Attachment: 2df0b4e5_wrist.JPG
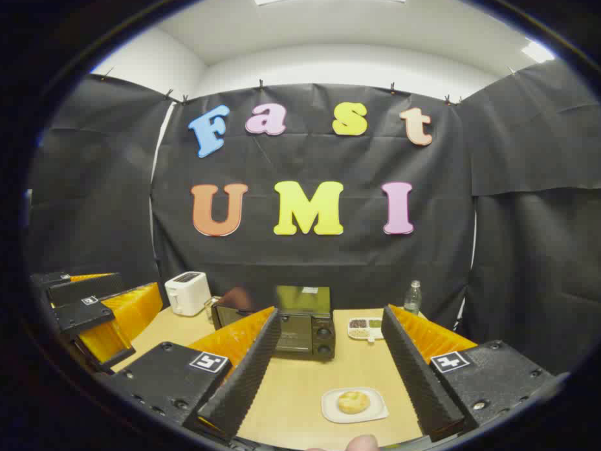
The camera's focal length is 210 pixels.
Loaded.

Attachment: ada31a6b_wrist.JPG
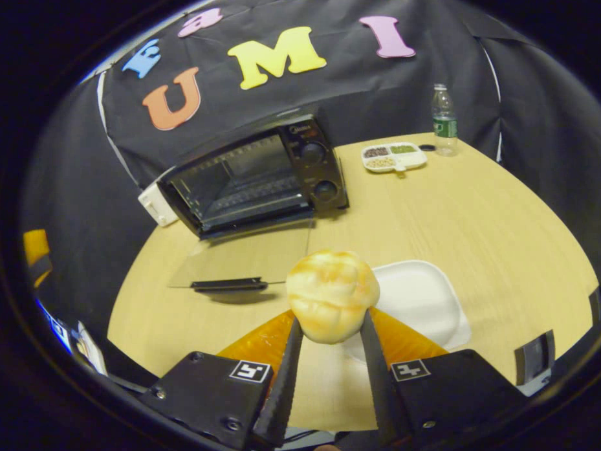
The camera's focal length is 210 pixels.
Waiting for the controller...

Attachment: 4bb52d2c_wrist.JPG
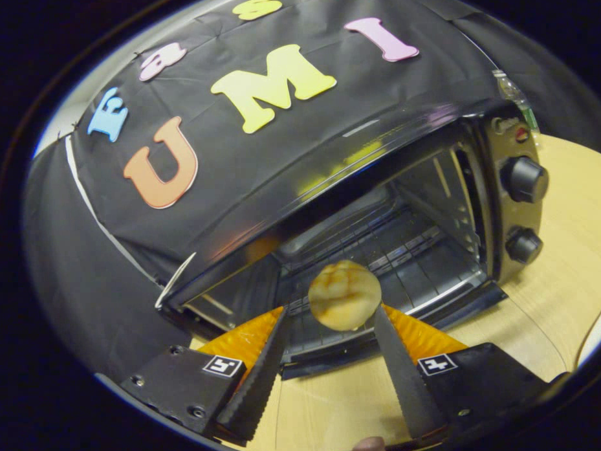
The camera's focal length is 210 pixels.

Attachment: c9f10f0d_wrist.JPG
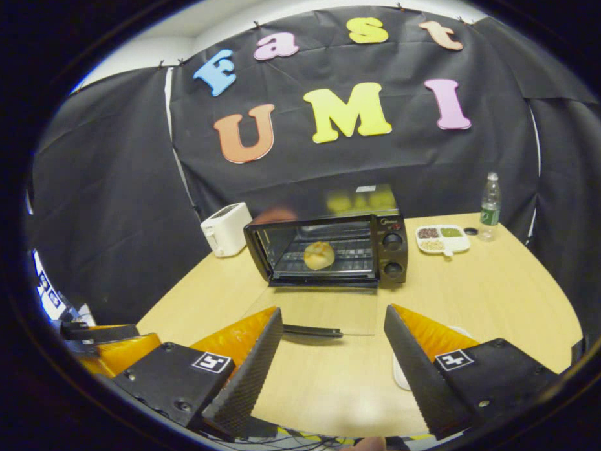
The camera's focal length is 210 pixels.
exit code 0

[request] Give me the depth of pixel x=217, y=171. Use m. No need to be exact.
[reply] 0.95
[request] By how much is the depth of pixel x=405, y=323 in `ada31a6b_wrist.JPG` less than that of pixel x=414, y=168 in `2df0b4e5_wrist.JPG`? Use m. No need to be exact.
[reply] 0.80
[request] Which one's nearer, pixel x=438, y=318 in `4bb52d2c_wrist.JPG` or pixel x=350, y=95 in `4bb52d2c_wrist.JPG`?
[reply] pixel x=438, y=318 in `4bb52d2c_wrist.JPG`
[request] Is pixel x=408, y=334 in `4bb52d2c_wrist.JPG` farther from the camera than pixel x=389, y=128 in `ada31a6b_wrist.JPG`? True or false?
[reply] False.
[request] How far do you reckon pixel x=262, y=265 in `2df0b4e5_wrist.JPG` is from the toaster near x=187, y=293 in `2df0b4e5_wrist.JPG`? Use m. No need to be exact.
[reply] 0.44
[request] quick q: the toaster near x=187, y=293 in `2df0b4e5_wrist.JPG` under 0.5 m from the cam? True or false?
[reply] False.
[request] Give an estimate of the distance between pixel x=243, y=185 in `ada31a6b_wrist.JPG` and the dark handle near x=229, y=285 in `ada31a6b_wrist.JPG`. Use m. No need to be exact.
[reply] 0.32
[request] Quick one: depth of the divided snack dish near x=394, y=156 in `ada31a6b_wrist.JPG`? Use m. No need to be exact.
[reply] 0.43
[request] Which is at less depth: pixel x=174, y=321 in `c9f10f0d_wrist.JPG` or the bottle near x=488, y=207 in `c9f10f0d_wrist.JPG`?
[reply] bottle near x=488, y=207 in `c9f10f0d_wrist.JPG`
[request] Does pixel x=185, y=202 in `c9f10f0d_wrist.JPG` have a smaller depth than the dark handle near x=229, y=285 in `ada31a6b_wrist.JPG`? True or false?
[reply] False.
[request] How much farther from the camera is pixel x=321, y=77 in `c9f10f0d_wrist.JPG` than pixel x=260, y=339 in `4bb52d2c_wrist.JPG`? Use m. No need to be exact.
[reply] 0.62
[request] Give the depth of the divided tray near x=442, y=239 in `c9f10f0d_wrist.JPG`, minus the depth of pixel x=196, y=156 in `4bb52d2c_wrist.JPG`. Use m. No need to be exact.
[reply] -0.13
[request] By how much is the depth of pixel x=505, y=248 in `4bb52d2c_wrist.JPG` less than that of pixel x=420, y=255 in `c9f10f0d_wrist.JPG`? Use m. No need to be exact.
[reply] 0.34
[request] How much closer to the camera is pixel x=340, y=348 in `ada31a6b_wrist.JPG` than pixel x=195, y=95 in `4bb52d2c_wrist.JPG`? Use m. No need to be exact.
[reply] 0.32
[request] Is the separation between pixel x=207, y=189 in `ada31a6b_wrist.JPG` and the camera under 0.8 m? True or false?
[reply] True.
